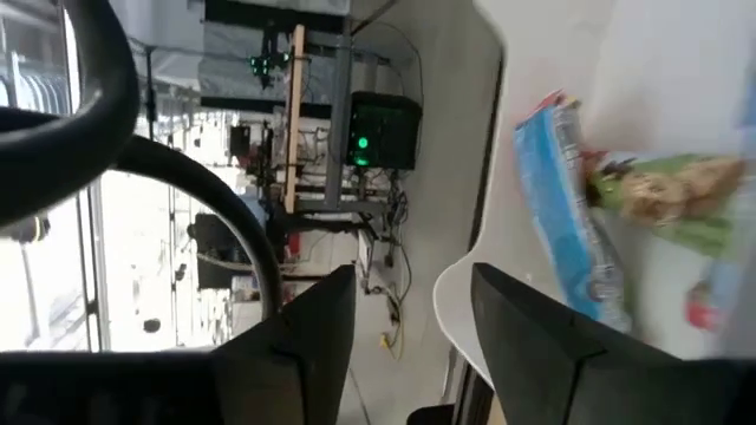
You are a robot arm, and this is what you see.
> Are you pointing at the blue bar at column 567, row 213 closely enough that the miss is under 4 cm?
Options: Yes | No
No
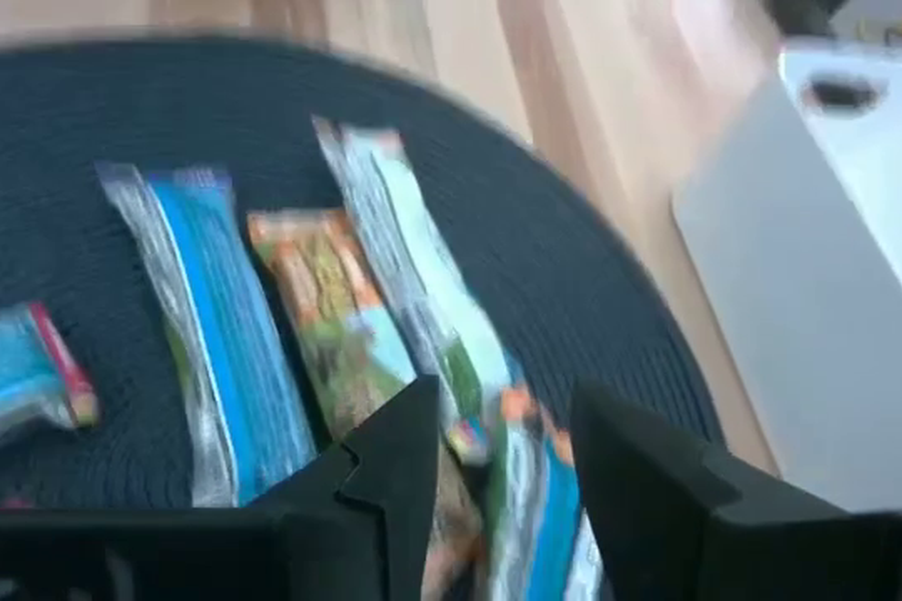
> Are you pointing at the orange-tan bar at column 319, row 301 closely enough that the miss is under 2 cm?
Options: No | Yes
No
